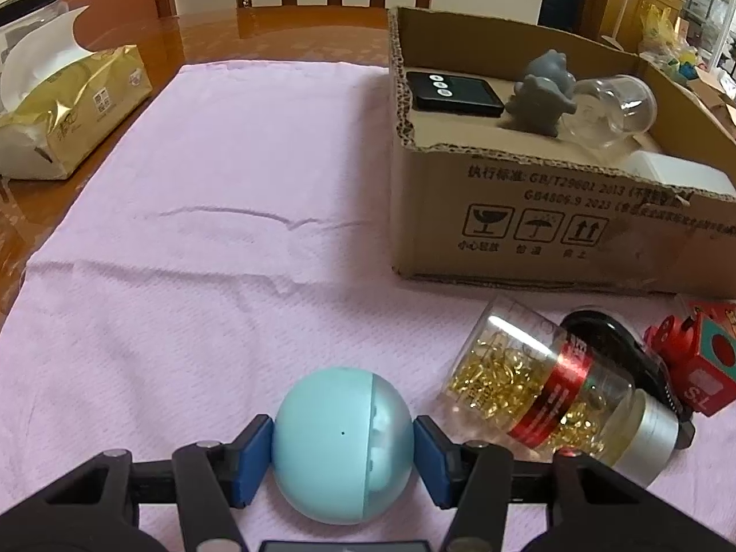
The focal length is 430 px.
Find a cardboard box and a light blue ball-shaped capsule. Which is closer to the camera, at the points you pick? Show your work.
Cardboard box: pixel (578, 226), depth ≈ 16.6 cm
Light blue ball-shaped capsule: pixel (332, 445), depth ≈ 12.9 cm
Depths: 12.9 < 16.6
Answer: light blue ball-shaped capsule
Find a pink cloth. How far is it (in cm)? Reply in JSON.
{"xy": [205, 259], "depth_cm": 21.2}
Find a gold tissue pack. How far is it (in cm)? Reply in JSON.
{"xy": [63, 111], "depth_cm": 23.4}
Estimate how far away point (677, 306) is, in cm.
20.0
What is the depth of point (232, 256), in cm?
21.3
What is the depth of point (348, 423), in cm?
13.2
